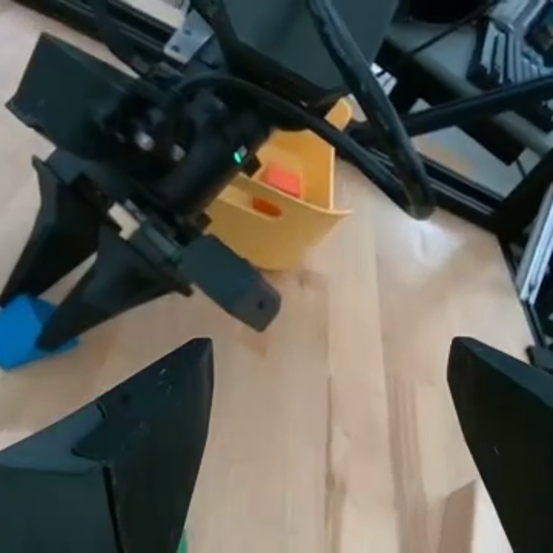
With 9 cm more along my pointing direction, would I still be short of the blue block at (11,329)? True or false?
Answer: True.
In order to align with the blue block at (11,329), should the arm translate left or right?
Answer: Left.
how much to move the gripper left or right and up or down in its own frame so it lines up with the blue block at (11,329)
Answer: Left: 14.6 cm, down: 5.2 cm.
